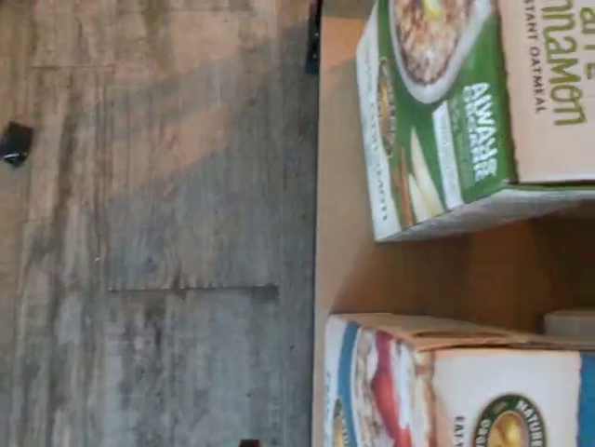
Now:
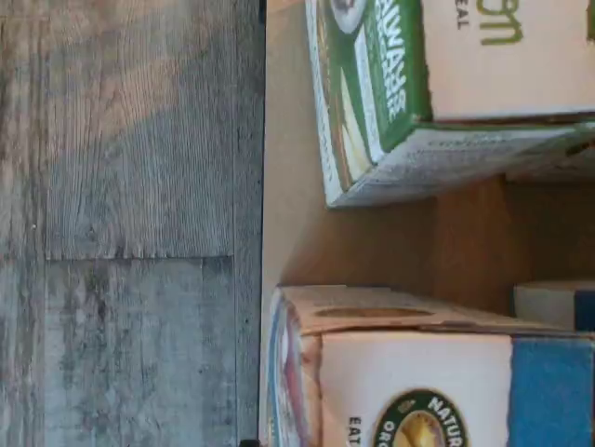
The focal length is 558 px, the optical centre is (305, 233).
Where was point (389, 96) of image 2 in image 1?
[476, 161]
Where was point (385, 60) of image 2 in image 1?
[473, 133]
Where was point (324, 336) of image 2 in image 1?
[436, 352]
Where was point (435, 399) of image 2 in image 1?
[521, 401]
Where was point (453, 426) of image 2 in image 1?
[535, 422]
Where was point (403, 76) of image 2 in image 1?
[494, 149]
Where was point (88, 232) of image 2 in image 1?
[147, 264]
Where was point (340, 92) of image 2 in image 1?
[409, 147]
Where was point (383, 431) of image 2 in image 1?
[480, 427]
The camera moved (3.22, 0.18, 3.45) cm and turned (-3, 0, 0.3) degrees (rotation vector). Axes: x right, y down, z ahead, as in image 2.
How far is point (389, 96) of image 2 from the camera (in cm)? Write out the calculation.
In image 1: (476, 161)
Lens distortion: small
Corrected for the turn = (476, 161) rotated by (3, 0, -0.3) degrees = (477, 130)
Disparity in x = 477 - 389 = 88 px
Pixels from centre = 477 - 305 = 172 px
Depth = (focal length * move right - pixels from centre * move ahead) / disparity = (558 * 3.22 - 172 * 3.45) / 88 = (1796.76 - 593.4) / 88 = 1203.36 / 88 = 13.7 cm
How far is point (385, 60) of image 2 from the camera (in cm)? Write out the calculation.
In image 1: (473, 133)
Lens distortion: small
Corrected for the turn = (473, 133) rotated by (3, 0, -0.3) degrees = (474, 102)
Disparity in x = 474 - 385 = 89 px
Pixels from centre = 474 - 305 = 169 px
Depth = (focal length * move right - pixels from centre * move ahead) / disparity = (558 * 3.22 - 169 * 3.45) / 89 = (1796.76 - 583.05) / 89 = 1213.71 / 89 = 13.6 cm
